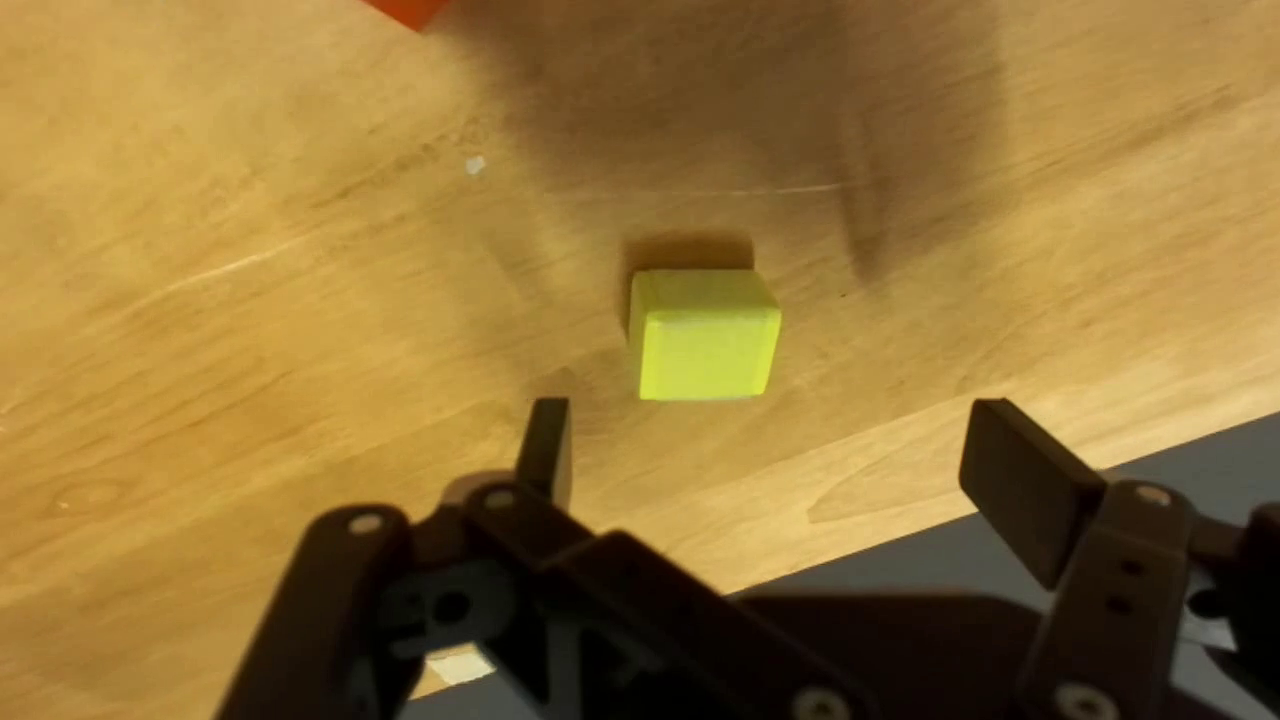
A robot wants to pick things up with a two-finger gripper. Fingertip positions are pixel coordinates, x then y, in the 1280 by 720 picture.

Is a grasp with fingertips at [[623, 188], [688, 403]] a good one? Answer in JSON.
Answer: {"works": true}

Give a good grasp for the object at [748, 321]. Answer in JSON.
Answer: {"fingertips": [[623, 360], [774, 239]]}

